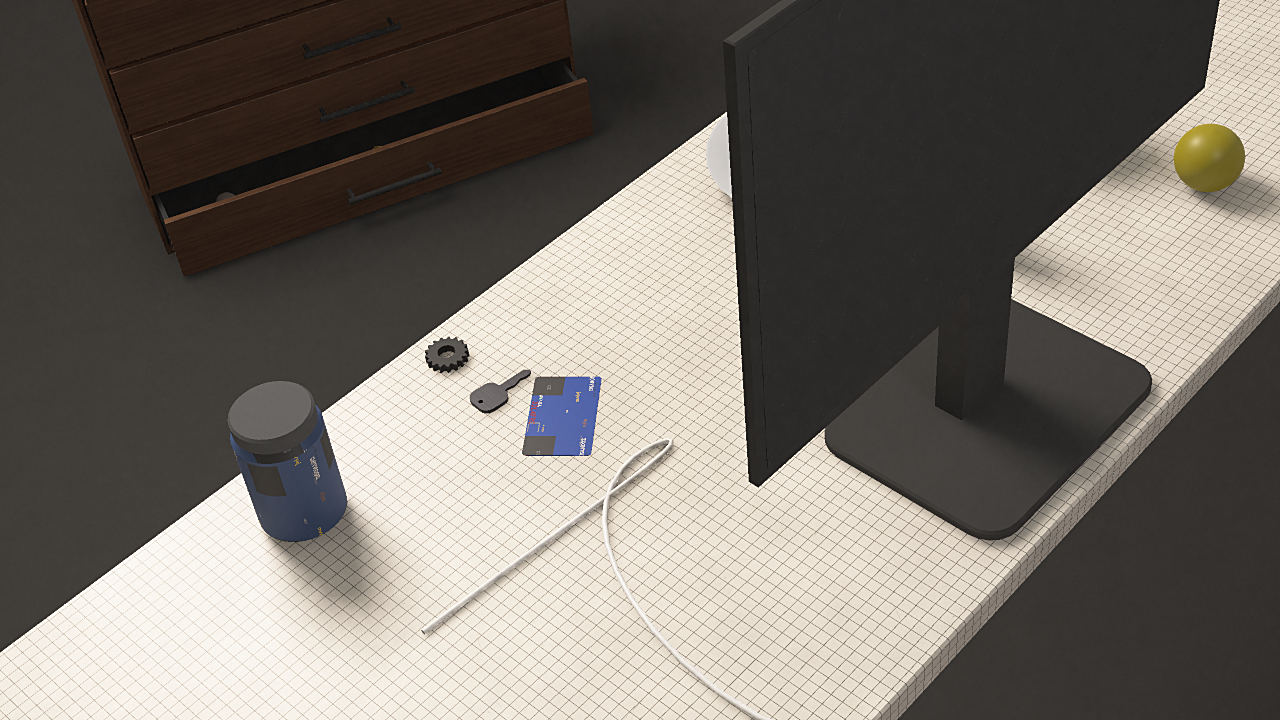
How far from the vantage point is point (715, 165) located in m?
1.541

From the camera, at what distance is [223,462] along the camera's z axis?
2.603 meters

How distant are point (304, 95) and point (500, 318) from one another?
5.104ft

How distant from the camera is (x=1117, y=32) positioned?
118.2 centimetres

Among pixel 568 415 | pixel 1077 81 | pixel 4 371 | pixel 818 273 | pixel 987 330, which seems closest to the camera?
pixel 818 273

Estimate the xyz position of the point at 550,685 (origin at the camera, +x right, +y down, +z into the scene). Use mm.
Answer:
(-61, 221, 1175)

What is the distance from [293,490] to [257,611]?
0.298 ft

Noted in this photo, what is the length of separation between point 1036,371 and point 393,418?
1.656 feet

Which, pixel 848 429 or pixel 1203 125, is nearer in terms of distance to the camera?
pixel 848 429

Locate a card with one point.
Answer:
(562,416)

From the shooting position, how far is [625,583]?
122.8 centimetres

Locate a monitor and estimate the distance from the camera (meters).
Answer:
(929, 225), 1.101 meters

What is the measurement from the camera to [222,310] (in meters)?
2.855

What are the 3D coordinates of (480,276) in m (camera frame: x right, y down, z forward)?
(-0.264, -0.138, 2.863)

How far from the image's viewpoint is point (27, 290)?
2935 millimetres

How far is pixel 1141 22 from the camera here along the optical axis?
3.949ft

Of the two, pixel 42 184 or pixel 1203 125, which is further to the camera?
pixel 42 184

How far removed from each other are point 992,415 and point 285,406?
0.525 meters

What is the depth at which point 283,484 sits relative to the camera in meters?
1.235
